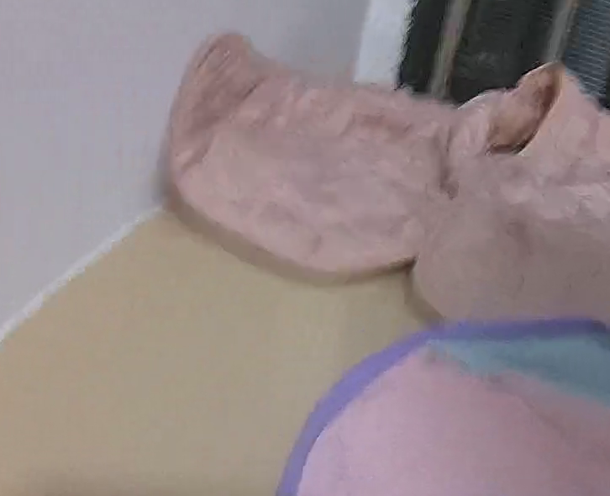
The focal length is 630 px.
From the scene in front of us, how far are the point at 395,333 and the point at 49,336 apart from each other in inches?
6.75

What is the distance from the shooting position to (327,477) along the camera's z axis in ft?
0.721

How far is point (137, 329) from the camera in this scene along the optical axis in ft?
0.962

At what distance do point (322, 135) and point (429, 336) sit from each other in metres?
0.303

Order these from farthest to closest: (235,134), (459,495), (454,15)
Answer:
(454,15) > (235,134) > (459,495)

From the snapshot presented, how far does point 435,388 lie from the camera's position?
0.273m

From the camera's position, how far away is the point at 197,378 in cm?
26.5

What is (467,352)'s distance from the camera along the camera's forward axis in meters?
0.288

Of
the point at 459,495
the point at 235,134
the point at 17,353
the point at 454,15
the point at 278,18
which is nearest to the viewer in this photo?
the point at 459,495

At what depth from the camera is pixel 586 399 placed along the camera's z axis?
0.900 feet

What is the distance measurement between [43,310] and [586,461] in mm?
269

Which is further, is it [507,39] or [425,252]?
[507,39]

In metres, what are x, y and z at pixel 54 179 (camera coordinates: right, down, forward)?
(-0.128, -0.040, 0.302)

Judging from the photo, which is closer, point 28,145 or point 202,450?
point 202,450

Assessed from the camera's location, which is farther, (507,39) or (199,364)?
(507,39)

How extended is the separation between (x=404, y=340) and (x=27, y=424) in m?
0.177

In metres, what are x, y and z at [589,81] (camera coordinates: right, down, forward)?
(0.374, -0.246, 0.785)

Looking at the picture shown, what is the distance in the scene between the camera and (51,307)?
0.995 ft

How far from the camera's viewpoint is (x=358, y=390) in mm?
265

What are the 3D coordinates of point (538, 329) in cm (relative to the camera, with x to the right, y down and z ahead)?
(12.0, 4.0, 30.8)

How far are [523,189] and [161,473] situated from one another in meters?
0.410

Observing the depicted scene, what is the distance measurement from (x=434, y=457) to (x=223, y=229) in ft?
0.674

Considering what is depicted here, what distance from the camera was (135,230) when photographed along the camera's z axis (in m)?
0.388
